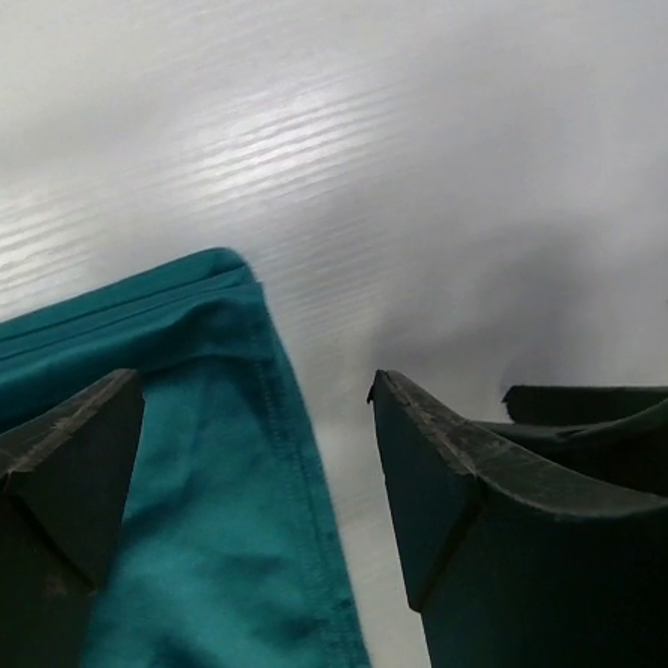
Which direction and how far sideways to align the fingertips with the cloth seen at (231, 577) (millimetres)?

Approximately 15 millimetres to the left.

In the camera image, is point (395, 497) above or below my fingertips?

Point (395, 497) appears below the fingertips in the camera image.

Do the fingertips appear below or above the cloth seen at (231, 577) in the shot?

In the shot, the fingertips are above the cloth seen at (231, 577).

